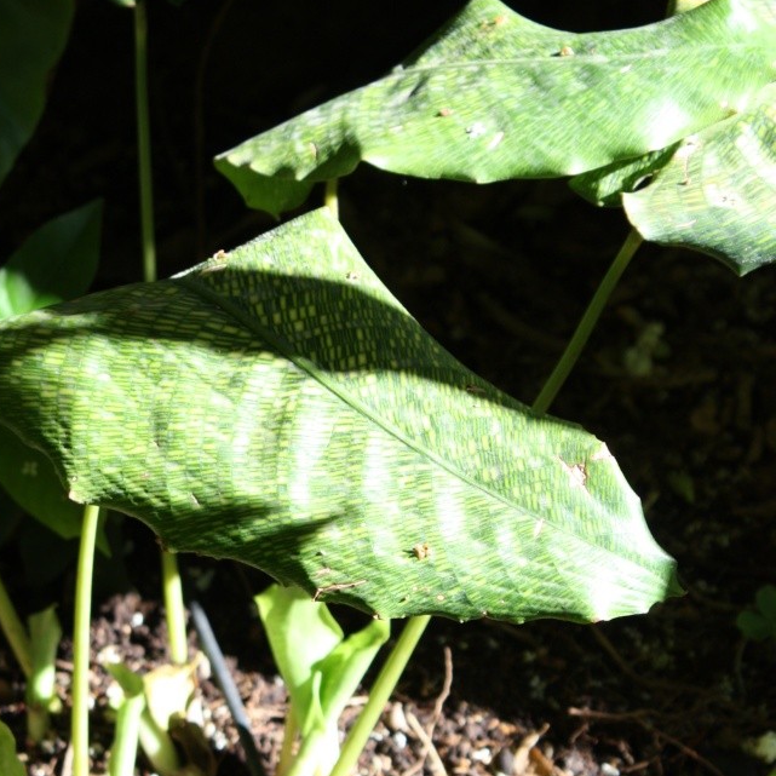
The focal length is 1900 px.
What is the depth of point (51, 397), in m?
0.44
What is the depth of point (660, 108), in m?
0.46
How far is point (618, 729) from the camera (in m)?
0.64
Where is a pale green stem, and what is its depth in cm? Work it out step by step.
Location: (151, 271)
Endpoints: (139, 4), (180, 661)
Apparent span = sqrt((180 - 139)**2 + (661 - 4)**2) = 658 px
Real span ~ 20.8 cm
Depth = focal length * real span / apparent span = 1900 * 20.8 / 658 = 60.1 cm
